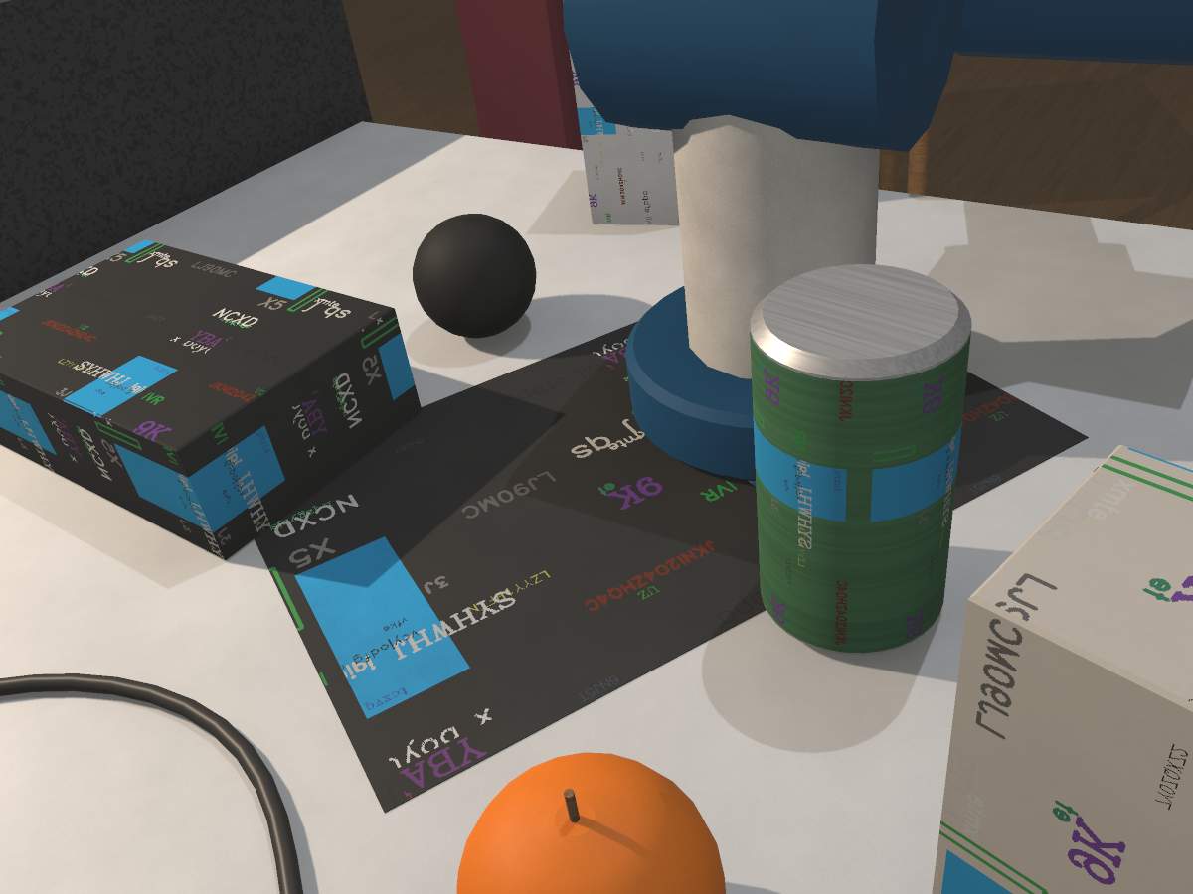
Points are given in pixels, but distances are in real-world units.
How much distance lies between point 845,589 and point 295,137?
0.68 m

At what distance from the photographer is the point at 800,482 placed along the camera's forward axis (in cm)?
32.8

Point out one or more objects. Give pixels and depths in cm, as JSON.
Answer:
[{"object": "box", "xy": [199, 388], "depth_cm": 45.4}, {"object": "can", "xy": [857, 452], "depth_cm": 31.2}]

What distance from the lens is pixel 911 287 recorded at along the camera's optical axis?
326mm

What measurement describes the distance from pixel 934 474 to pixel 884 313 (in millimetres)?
52

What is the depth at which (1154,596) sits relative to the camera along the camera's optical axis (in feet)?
0.55

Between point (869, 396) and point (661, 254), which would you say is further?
point (661, 254)

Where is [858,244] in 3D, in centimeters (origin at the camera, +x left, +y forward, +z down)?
(-10.6, 42.4, -8.2)

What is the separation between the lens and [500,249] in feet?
1.78

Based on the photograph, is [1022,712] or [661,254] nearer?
[1022,712]

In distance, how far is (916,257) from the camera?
23.47 inches

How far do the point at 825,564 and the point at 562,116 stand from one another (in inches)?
80.11

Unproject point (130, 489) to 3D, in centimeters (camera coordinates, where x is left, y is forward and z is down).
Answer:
(20.9, 47.2, 1.9)

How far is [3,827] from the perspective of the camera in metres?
0.35

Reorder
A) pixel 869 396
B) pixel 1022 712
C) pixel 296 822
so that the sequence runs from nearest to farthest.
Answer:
1. pixel 1022 712
2. pixel 869 396
3. pixel 296 822

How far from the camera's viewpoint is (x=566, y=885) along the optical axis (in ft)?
0.80

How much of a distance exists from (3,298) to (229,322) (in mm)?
301

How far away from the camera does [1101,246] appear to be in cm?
58.0
